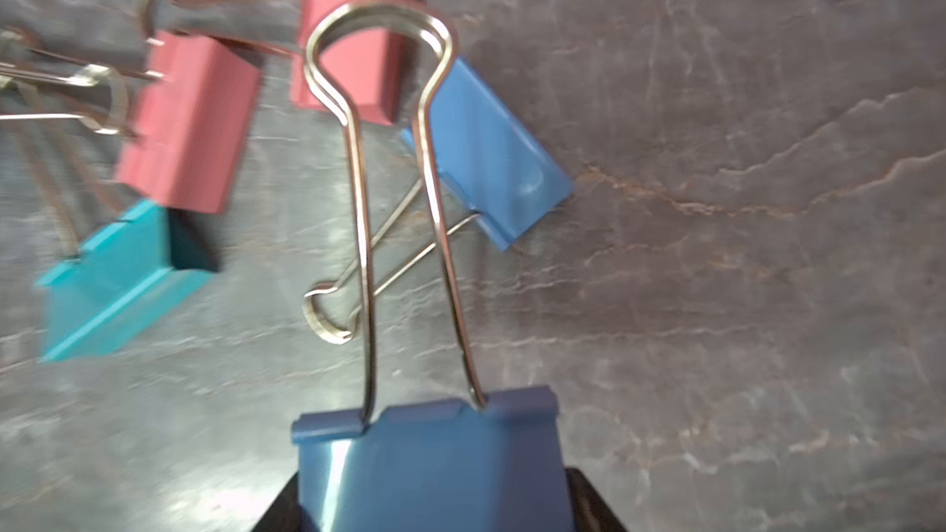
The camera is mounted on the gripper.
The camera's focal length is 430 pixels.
(1) Taking image rows numbered from the top, is the row of the pink clip @ (196, 106) minus the row of the blue clip @ (145, 263) negative or positive?
Solution: negative
(2) Which way should the blue clip @ (145, 263) slide to get farther from the centre of the photo, left or right?
Solution: left
(3) Imagine arms parked at each side of the frame. Which arm, right or left, would need to stretch more to reach the pink clip @ (196, 106)?
Solution: right
